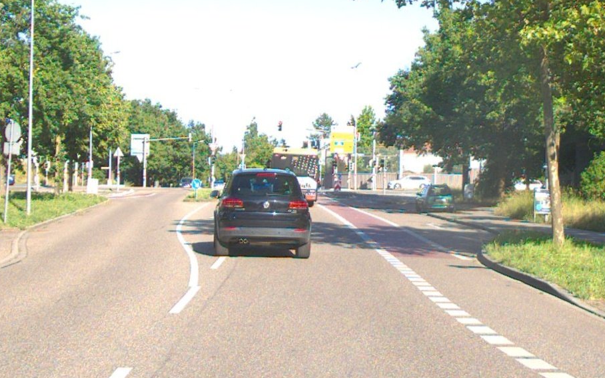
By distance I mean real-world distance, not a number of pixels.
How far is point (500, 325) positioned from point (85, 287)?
6160 millimetres

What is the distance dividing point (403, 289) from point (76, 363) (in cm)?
733

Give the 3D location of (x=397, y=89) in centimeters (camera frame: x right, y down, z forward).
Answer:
(662, -659, 7473)

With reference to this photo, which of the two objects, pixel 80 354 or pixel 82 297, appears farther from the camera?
pixel 82 297

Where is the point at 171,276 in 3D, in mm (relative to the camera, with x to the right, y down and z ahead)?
(-2026, 1291, 16747)

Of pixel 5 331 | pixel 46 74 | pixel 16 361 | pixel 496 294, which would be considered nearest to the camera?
pixel 16 361

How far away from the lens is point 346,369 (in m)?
8.89

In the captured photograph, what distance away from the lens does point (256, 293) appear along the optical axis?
1440 cm

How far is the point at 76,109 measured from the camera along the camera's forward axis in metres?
49.3

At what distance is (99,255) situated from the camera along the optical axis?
21.0 m

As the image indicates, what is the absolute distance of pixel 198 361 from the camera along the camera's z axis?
9.17 meters

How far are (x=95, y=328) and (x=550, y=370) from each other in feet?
15.2

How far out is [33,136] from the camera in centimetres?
3917

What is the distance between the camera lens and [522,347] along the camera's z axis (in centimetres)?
1031

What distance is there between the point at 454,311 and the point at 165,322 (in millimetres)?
3608

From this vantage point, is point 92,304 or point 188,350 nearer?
point 188,350

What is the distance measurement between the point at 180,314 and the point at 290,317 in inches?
48.9

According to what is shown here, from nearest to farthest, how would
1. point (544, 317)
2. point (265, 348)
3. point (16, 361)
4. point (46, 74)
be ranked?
point (16, 361) < point (265, 348) < point (544, 317) < point (46, 74)

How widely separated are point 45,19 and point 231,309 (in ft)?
112

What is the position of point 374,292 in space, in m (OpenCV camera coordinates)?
(1.00, 1.36, 14.88)

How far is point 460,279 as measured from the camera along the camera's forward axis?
56.4 ft

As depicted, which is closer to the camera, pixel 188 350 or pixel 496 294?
pixel 188 350

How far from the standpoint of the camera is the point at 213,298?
13.8 m
